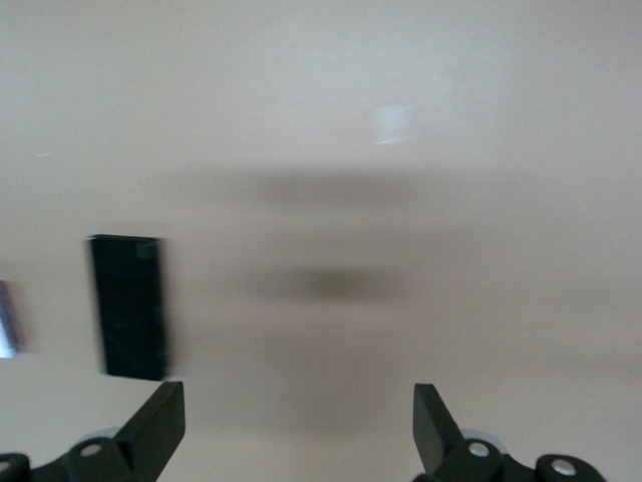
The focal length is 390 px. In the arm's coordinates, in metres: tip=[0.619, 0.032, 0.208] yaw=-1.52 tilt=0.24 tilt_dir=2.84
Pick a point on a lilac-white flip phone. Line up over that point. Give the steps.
Lilac-white flip phone: pixel (5, 319)
Going straight down, the gripper lands at: (332, 240)
Gap right in the picture ≈ -0.357 m
Gap up in the picture ≈ -0.090 m
Picture right, in the arm's axes = (cos(yaw), sin(yaw)) = (cos(-1.52), sin(-1.52)) = (0.051, -0.999)
Picture up, in the arm's axes = (-sin(yaw), cos(yaw)) = (0.999, 0.051)
Move = gap right · picture right + gap up · picture up = -0.357 · (0.051, -0.999) + (-0.090) · (0.999, 0.051) = (-0.108, 0.352) m
Goal = tip + move = (0.619, 0.032) + (-0.108, 0.352) = (0.511, 0.384) m
Distance to move = √((-0.108)² + 0.352²) = 0.368 m
Already lined up (within 0.02 m)? 0.368 ≥ 0.02, so no
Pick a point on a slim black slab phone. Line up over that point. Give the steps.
Slim black slab phone: pixel (129, 307)
Going straight down, the gripper lands at: (332, 240)
Gap right in the picture ≈ -0.212 m
Gap up in the picture ≈ -0.072 m
Picture right, in the arm's axes = (cos(yaw), sin(yaw)) = (cos(-1.52), sin(-1.52)) = (0.051, -0.999)
Picture up, in the arm's axes = (-sin(yaw), cos(yaw)) = (0.999, 0.051)
Move = gap right · picture right + gap up · picture up = -0.212 · (0.051, -0.999) + (-0.072) · (0.999, 0.051) = (-0.083, 0.208) m
Goal = tip + move = (0.619, 0.032) + (-0.083, 0.208) = (0.536, 0.240) m
Distance to move = √((-0.083)² + 0.208²) = 0.224 m
Already lined up (within 0.02 m)? 0.224 ≥ 0.02, so no
